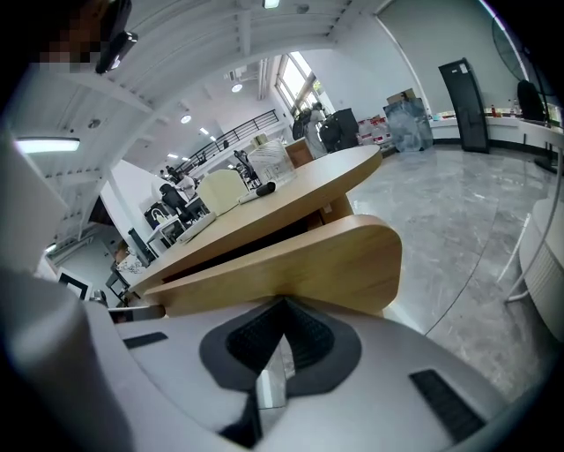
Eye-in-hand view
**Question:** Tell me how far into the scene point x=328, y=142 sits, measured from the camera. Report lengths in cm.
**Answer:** Somewhere near 283.0 centimetres.

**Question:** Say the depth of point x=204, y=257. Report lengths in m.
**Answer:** About 0.129 metres.

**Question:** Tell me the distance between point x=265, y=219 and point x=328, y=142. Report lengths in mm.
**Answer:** Estimated: 3620 millimetres.

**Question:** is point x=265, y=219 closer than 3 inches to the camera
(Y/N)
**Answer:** N

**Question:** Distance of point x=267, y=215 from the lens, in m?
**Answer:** 0.103 metres, roughly.

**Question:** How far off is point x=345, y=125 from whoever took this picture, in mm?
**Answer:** Depth: 2297 millimetres.

